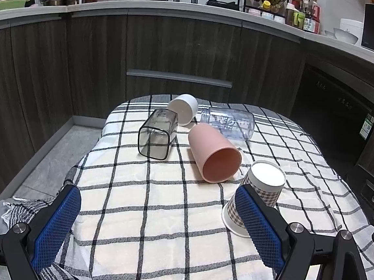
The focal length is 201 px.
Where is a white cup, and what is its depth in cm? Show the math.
Pixel: (184, 108)
Edge pixels: (177, 97), (192, 120)
Apparent size = √((192 − 177)² + (120 − 97)²) = 27 px
Physical size ≈ 6.6 cm
Depth = focal length × physical size ÷ apparent size = 201 × 6.6 ÷ 27 = 49.1 cm
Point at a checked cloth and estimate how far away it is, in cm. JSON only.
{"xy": [160, 203], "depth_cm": 28.5}
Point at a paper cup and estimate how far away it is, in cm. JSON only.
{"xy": [269, 188], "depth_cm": 19.9}
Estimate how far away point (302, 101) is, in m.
0.882
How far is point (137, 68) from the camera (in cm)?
107.0
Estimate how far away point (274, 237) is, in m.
0.063
